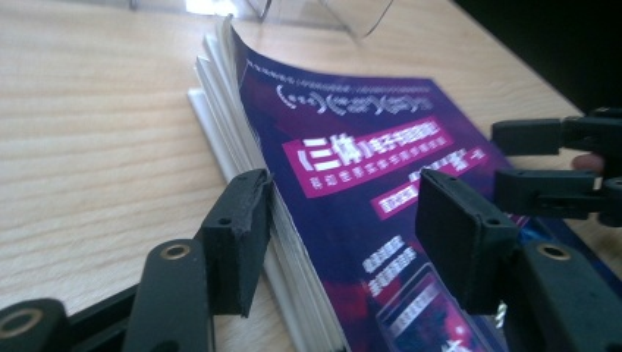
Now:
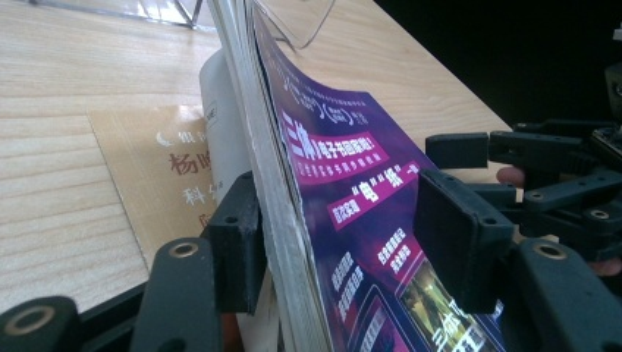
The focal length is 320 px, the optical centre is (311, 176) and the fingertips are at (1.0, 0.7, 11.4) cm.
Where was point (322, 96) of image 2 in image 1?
[381, 89]
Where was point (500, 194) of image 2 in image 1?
[577, 181]
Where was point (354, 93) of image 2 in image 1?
[416, 79]
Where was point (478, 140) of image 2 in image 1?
[550, 126]
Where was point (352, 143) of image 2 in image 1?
[414, 129]
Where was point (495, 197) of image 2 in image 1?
[570, 184]
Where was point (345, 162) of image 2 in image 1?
[404, 150]
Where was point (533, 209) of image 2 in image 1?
[615, 196]
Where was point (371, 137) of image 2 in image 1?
[436, 120]
